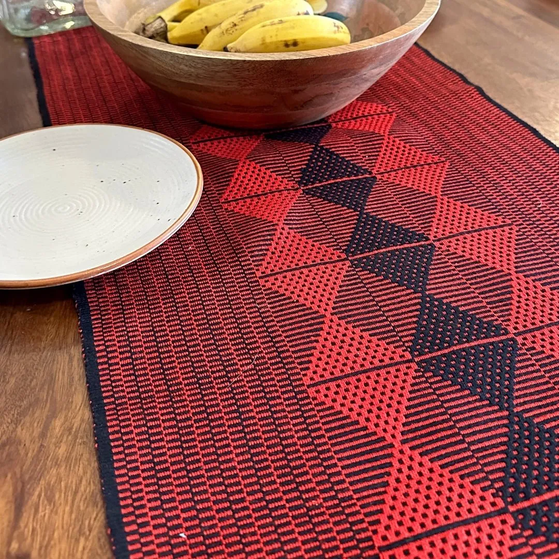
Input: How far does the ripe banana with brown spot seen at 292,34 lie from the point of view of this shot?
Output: It's 38.3 inches away.
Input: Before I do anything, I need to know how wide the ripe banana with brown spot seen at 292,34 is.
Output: Somewhere near 1.6 inches.
